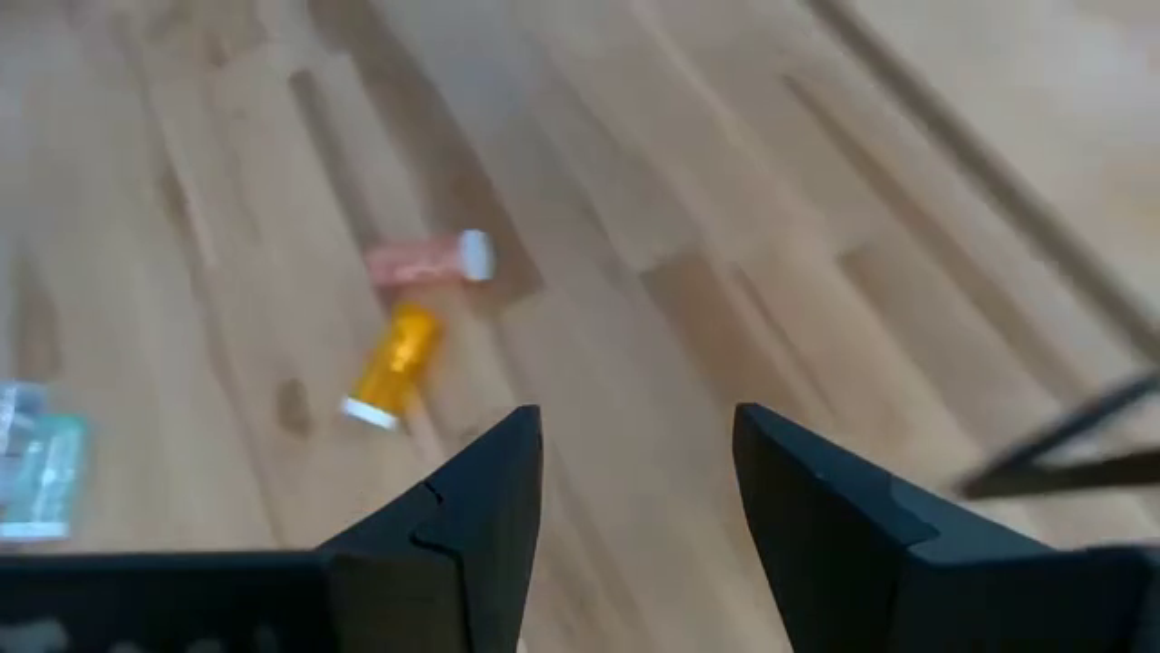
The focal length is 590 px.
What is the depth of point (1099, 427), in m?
0.26
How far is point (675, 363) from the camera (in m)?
0.29
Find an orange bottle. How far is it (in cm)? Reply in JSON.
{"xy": [376, 401], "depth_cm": 28.8}
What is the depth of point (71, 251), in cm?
36.5
